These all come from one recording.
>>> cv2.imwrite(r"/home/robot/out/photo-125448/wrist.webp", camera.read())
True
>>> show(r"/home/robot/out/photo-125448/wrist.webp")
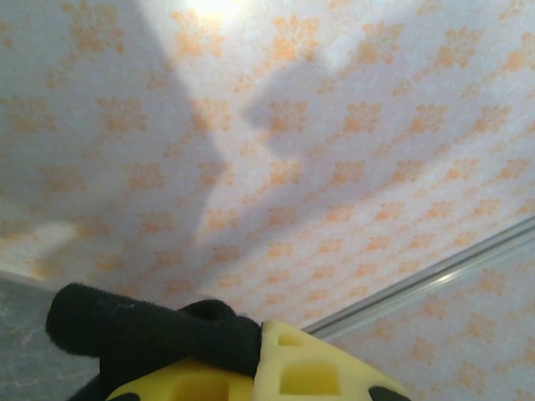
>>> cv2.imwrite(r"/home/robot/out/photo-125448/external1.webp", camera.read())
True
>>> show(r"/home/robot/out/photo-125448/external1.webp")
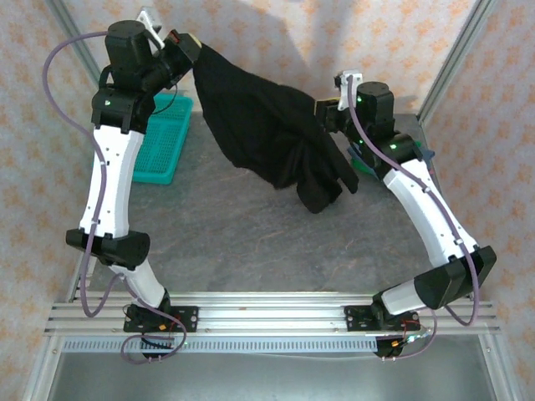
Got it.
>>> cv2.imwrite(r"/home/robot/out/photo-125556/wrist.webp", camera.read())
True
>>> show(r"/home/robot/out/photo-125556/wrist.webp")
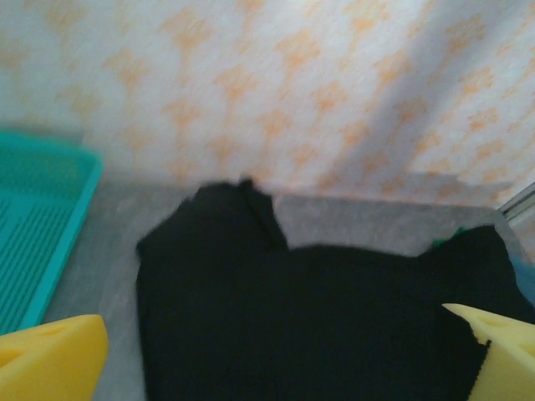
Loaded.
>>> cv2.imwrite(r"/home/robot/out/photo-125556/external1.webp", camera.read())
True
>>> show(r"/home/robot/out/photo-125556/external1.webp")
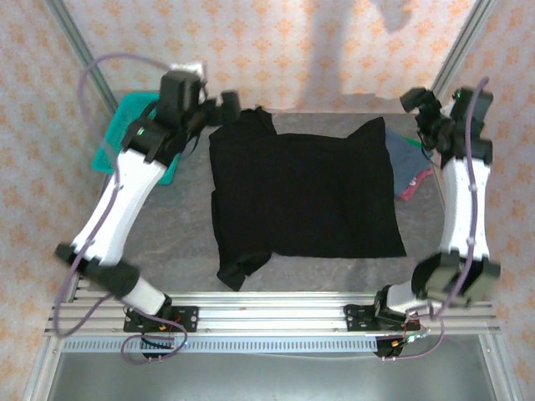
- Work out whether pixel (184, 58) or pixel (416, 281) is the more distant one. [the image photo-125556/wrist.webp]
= pixel (416, 281)
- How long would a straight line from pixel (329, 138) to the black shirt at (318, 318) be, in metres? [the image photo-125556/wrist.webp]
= 0.288
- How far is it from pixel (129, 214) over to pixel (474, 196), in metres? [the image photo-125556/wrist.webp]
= 0.735
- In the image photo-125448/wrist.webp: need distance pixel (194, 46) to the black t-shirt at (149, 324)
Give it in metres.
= 0.339
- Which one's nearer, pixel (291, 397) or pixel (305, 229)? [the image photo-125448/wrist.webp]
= pixel (291, 397)
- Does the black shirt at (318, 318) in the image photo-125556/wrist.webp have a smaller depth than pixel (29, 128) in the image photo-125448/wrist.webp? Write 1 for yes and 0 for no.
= 0
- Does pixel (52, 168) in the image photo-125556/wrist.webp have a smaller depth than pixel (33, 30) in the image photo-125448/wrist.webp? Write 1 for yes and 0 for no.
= 0
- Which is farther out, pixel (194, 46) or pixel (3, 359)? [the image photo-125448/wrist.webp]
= pixel (3, 359)
